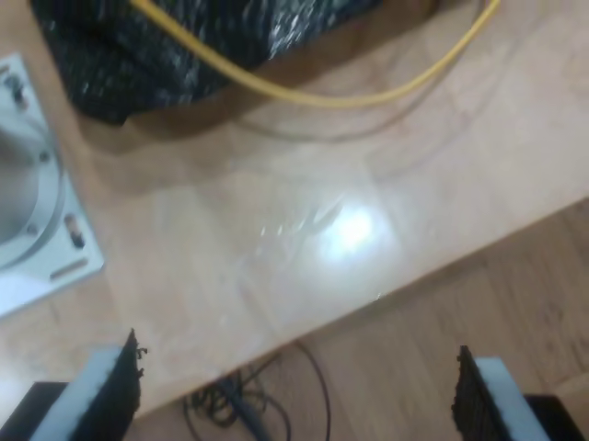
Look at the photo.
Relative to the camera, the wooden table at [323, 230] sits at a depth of 41 cm.
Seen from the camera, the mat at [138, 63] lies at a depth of 36 cm.
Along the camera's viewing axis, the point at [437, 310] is 122 cm out.
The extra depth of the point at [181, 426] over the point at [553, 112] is 78 cm.
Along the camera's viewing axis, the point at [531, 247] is 123 cm out.
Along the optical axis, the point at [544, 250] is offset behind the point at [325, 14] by 87 cm.
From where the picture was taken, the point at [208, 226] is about 41 cm away.
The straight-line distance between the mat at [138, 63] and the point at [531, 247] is 107 cm.
